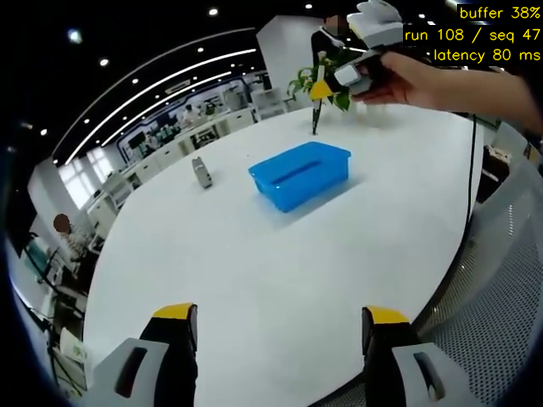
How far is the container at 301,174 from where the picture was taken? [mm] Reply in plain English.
Roughly 375 millimeters from the viewpoint.
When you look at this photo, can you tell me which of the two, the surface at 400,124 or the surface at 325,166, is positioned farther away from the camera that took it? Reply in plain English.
It's the surface at 400,124.
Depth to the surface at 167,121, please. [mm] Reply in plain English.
The surface at 167,121 sits about 3869 millimeters away.
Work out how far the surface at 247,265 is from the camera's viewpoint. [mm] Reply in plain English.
That's 236 millimeters.
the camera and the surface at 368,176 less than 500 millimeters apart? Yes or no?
yes
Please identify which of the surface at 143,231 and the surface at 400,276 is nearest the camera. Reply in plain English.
The surface at 400,276 is in front.
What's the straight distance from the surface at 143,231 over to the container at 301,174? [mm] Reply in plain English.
approx 451 millimeters
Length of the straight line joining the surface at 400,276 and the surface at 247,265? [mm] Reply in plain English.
Somewhere around 195 millimeters.
